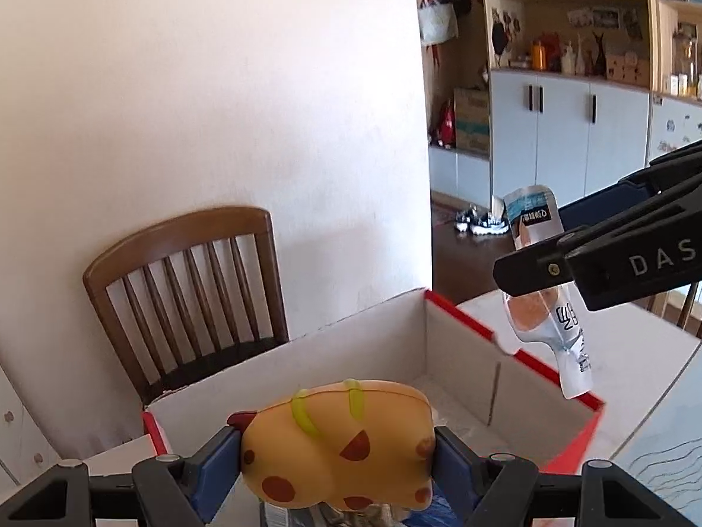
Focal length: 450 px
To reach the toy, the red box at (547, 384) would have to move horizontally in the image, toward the left.
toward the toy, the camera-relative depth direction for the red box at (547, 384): closer
